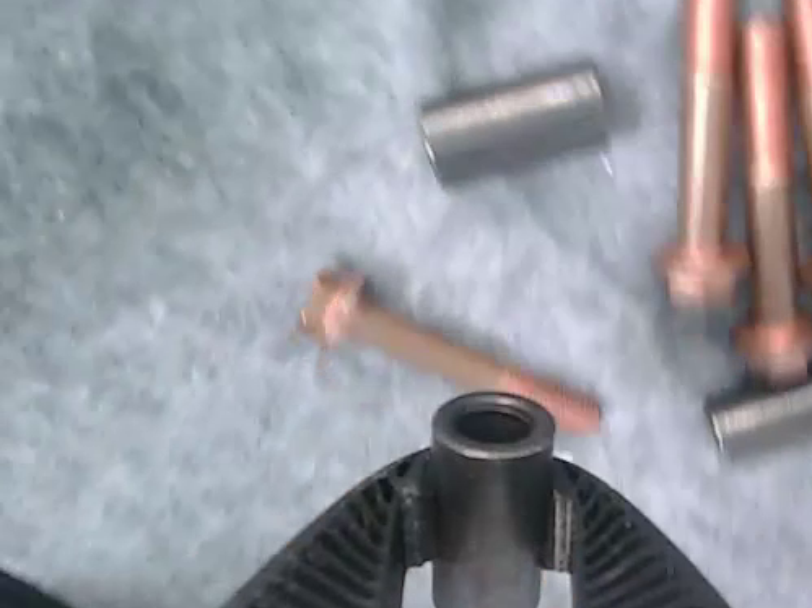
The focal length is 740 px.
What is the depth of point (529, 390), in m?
0.185
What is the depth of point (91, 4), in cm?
15.6
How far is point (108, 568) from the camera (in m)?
0.231
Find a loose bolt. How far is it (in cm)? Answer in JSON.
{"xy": [440, 353], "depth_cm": 18.4}
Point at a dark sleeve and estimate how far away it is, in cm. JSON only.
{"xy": [488, 540], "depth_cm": 11.4}
